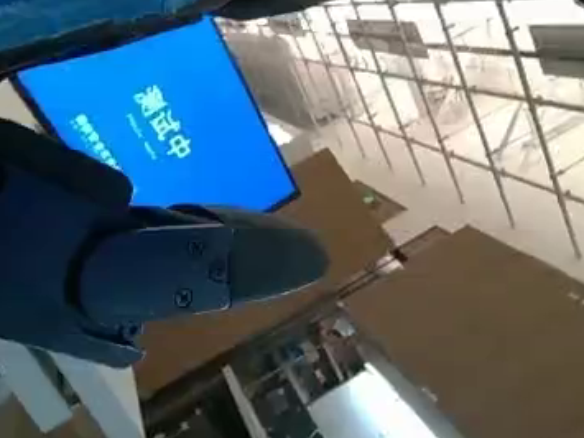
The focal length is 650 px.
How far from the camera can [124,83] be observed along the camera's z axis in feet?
3.53

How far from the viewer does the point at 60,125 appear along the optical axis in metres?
1.04

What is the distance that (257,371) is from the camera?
3508mm

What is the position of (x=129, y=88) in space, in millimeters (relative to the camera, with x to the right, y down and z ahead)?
(-280, -225, 1082)

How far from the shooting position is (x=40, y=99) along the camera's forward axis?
1019mm

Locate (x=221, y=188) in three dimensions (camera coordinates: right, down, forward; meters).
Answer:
(-0.133, -0.058, 1.201)

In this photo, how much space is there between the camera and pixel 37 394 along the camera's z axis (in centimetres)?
105.2

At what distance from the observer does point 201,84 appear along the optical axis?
114.3 cm

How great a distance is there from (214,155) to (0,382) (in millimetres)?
635

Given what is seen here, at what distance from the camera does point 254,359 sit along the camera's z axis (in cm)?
356.1

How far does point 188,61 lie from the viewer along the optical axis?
3.681 ft

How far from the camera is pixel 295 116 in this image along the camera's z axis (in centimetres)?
569.0

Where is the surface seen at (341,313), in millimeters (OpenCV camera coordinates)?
(273, 531, 3731)
